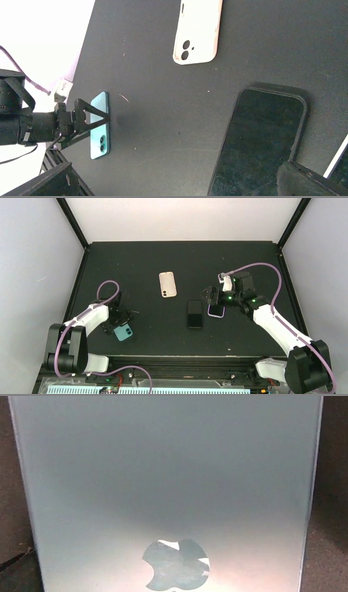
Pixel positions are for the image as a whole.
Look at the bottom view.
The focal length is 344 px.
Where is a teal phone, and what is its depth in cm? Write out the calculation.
Location: (168, 460)
Opposite edges: (18, 456), (317, 456)
Size in the image = 317 - 18 = 299 px
Physical size ~ 7.1 cm
Depth = focal length * physical size / size in the image = 344 * 7.1 / 299 = 8.2 cm
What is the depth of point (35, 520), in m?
0.083
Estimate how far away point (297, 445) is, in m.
0.084
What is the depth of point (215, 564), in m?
0.091
